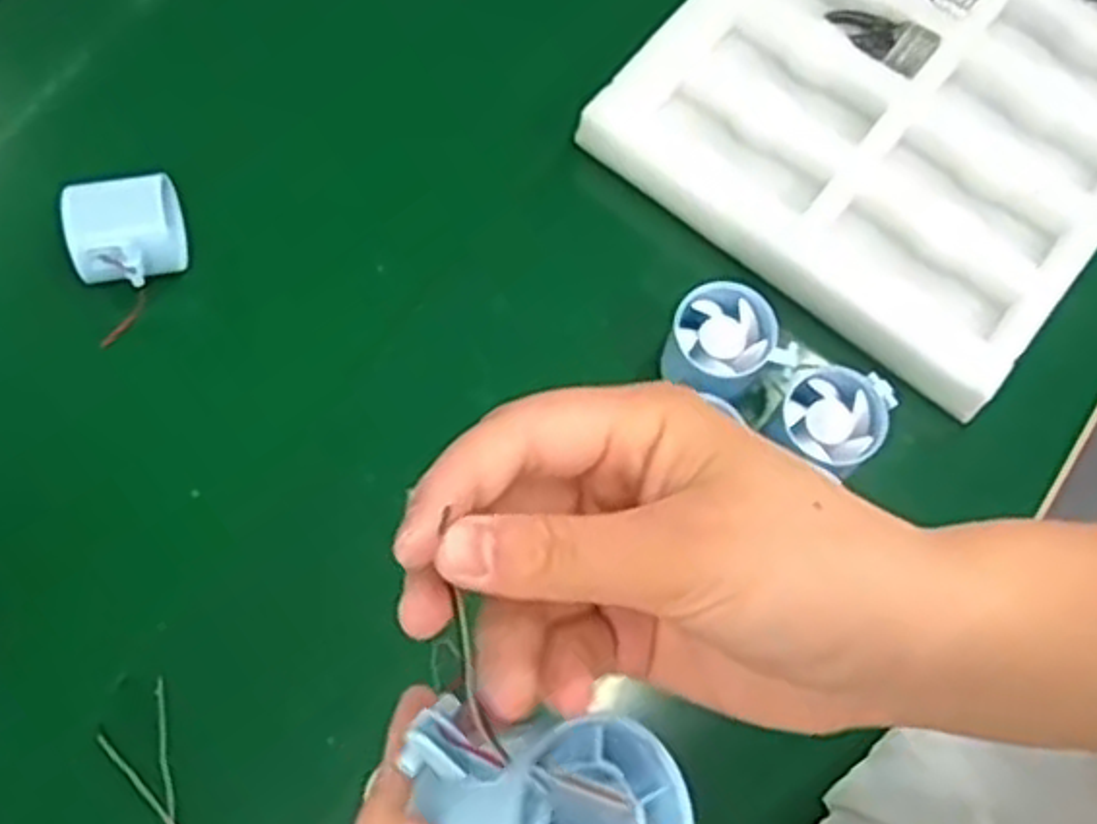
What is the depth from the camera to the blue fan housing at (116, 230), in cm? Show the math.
Opposite edges: (61, 230), (187, 230)
Physical size across the view ≈ 7.0 cm
Apparent size = 187 − 61 = 126 px
Focal length ≈ 1130 px
Distance = focal length × physical size ÷ apparent size = 1130 × 7.0 ÷ 126 = 62.8 cm
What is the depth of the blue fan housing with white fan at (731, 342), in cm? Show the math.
Opposite edges: (659, 370), (787, 370)
Physical size across the view ≈ 7.0 cm
Apparent size = 787 − 659 = 128 px
Distance = focal length × physical size ÷ apparent size = 1130 × 7.0 ÷ 128 = 61.8 cm
